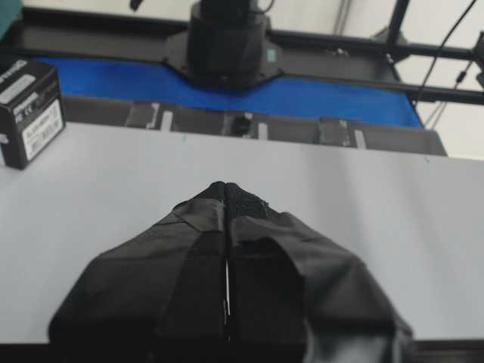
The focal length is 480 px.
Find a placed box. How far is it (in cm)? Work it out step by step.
Position in the image: (31, 112)
Edges: (32, 60), (32, 159)
Apparent span = 159 - 60 = 99 px
Physical span: about 7.3 cm
Distance from the camera = focal length * physical span / apparent span = 480 * 7.3 / 99 = 35.4 cm
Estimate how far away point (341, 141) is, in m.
0.494
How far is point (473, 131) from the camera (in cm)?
185.4
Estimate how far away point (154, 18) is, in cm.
88.5
